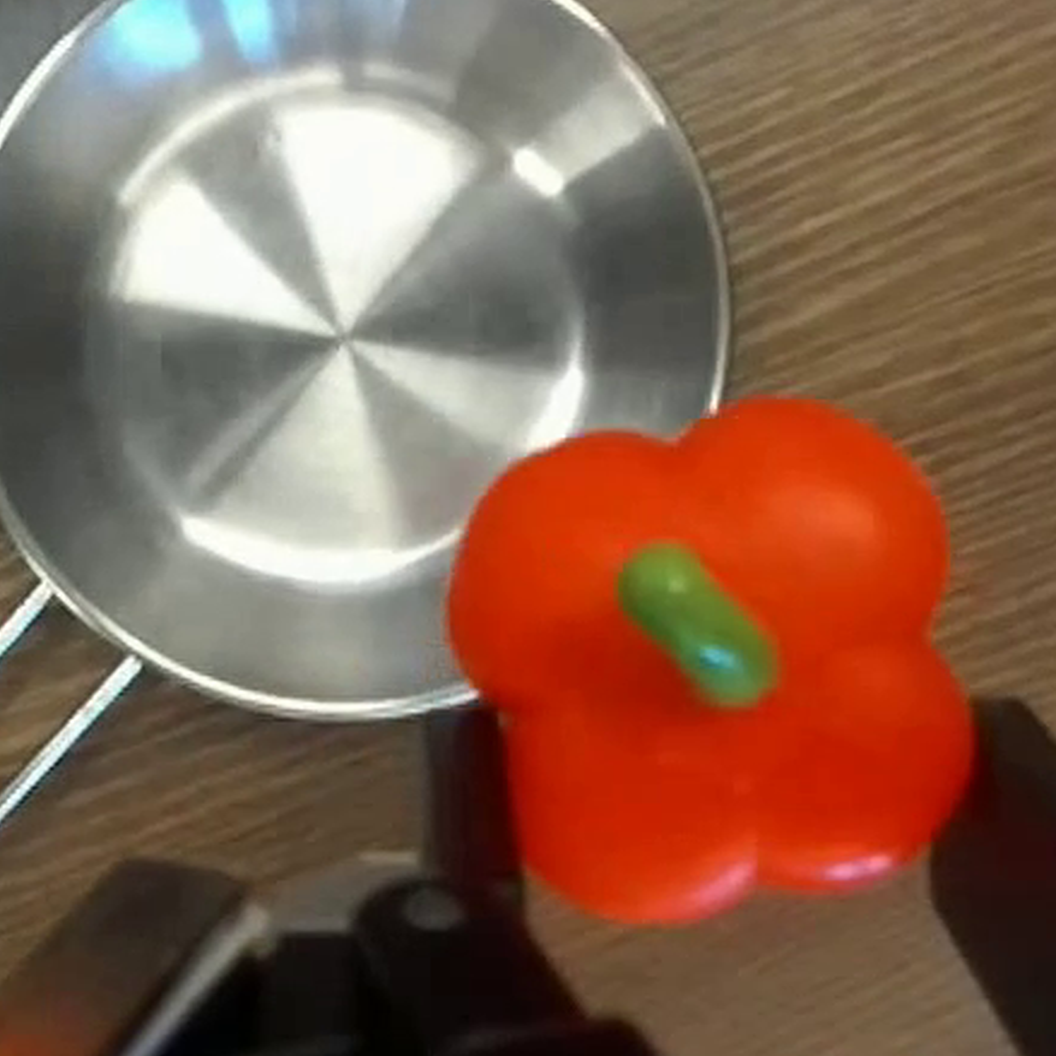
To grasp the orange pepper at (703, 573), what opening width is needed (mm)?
Roughly 39 mm
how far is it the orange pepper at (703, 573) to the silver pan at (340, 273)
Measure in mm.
Roughly 198 mm
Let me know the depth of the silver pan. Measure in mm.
Roughly 324 mm
